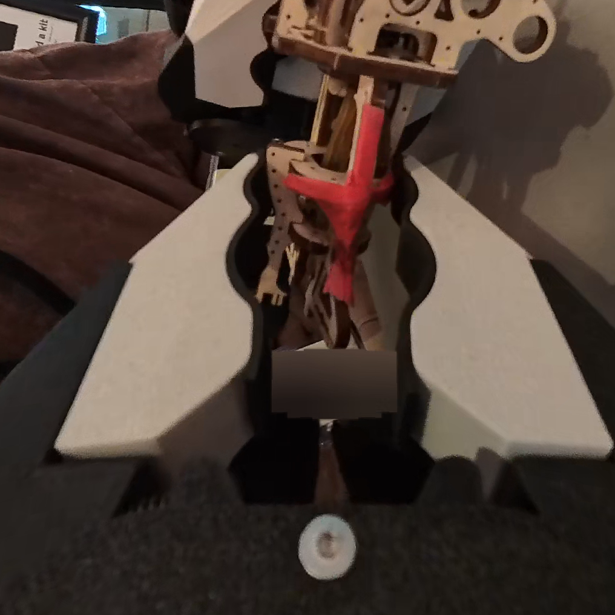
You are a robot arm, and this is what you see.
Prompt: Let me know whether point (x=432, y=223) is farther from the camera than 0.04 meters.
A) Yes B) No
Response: A

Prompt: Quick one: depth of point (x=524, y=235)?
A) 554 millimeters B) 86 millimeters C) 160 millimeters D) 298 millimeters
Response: C

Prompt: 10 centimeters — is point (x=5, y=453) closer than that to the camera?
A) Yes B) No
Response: A

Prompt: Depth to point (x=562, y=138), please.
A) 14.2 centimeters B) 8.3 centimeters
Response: A

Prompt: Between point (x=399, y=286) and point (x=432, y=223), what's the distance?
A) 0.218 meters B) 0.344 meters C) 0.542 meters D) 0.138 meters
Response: D

